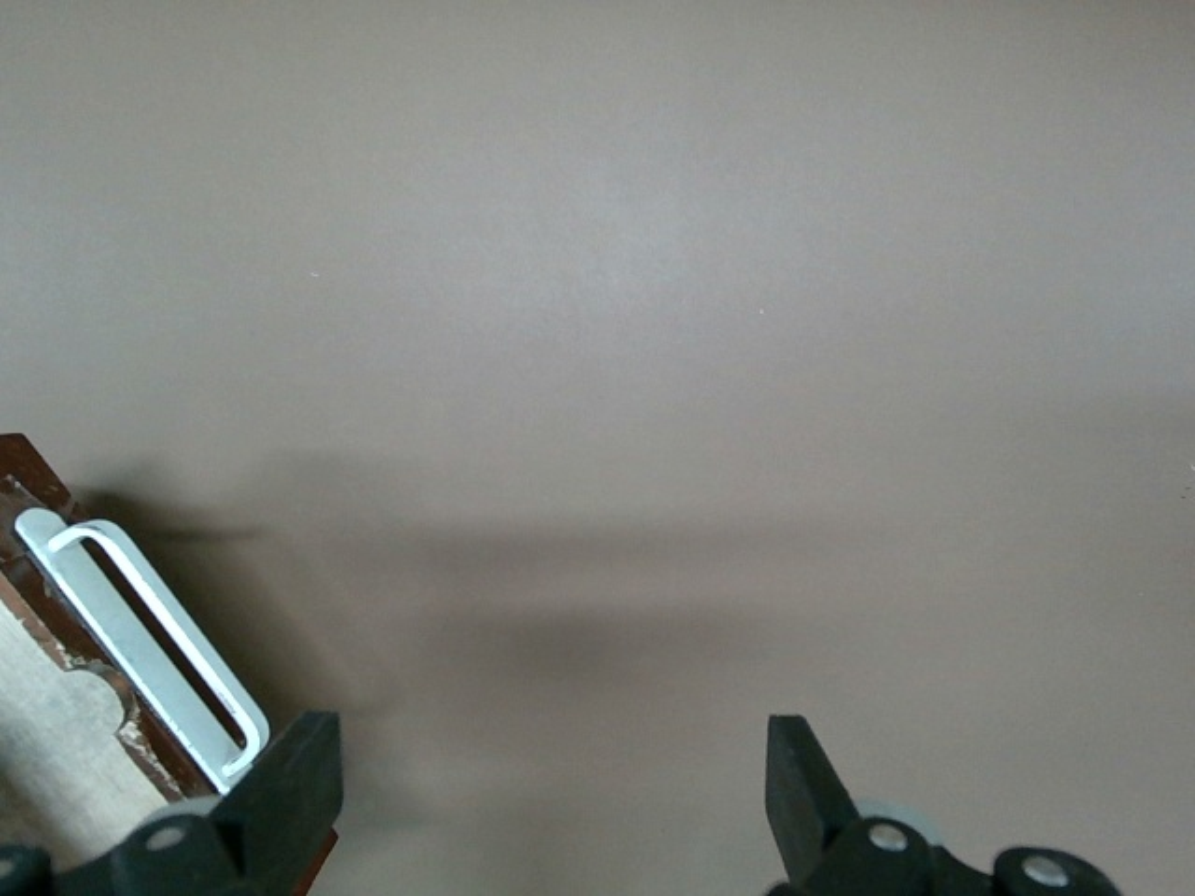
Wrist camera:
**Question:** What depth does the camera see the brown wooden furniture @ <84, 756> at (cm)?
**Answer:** About 41.9 cm.

